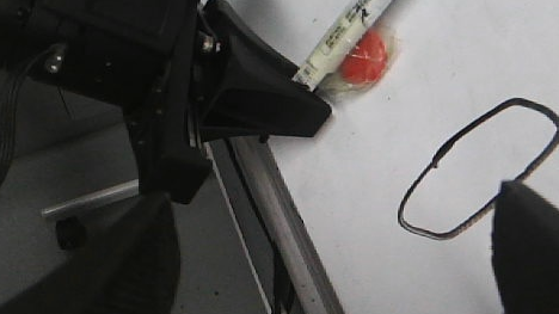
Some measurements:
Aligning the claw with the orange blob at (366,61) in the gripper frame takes 1.5 centimeters right and 2.4 centimeters down.
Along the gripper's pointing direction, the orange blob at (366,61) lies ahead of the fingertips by 16.7 centimeters.
